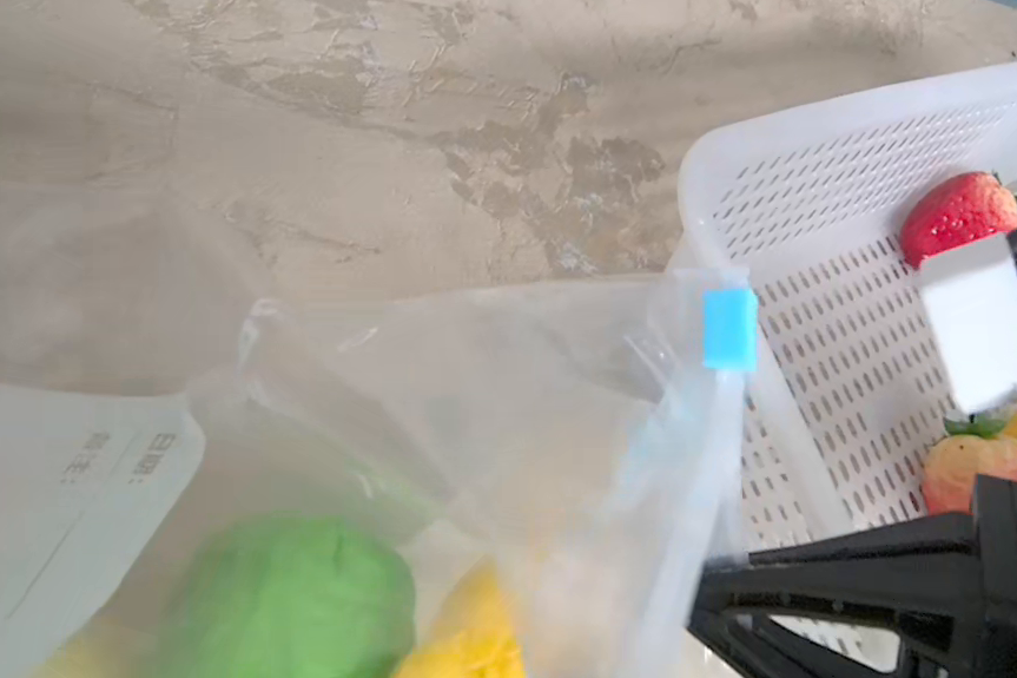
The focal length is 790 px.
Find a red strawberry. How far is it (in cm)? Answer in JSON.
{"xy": [966, 209], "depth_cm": 48.1}
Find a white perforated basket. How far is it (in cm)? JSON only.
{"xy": [801, 184], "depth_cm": 38.8}
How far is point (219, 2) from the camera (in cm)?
35.2
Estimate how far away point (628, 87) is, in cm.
45.3
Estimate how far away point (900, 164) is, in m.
0.437
